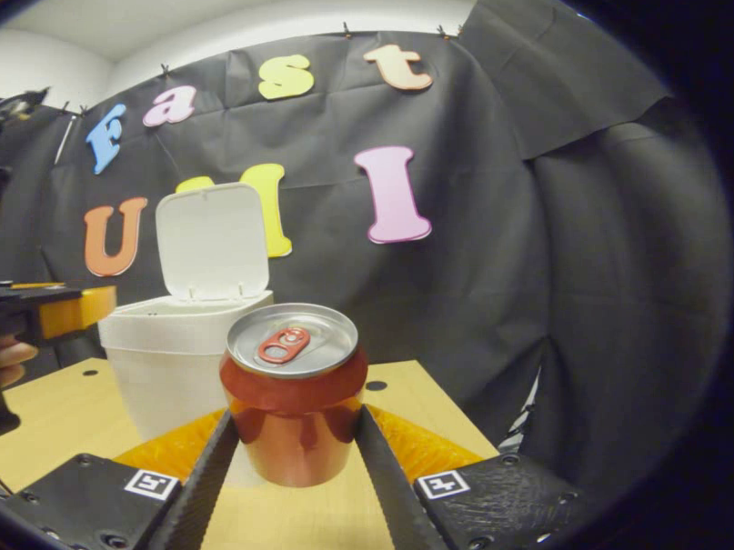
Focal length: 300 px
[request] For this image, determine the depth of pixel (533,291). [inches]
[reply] Its depth is about 29.2 inches.
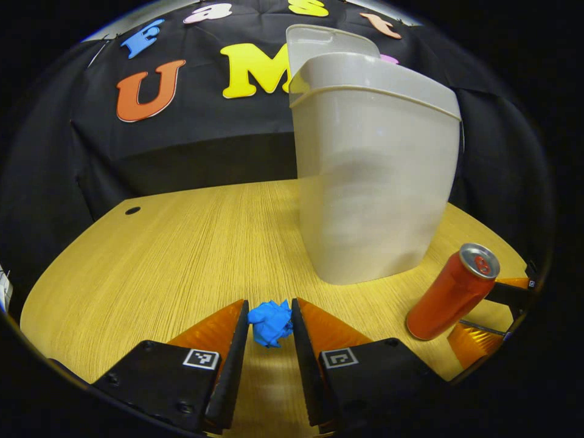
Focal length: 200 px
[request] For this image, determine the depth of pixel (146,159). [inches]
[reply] Its depth is about 19.2 inches.
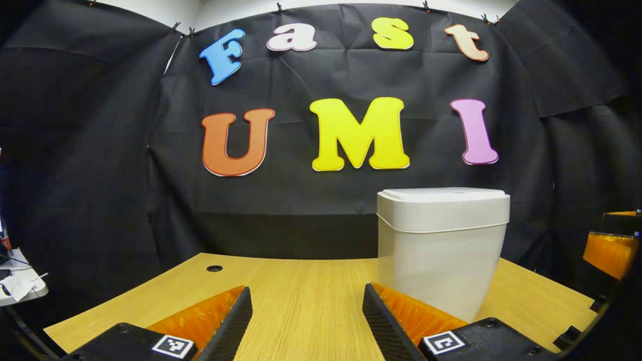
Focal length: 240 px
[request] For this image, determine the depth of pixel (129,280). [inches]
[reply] Its depth is about 22.3 inches.
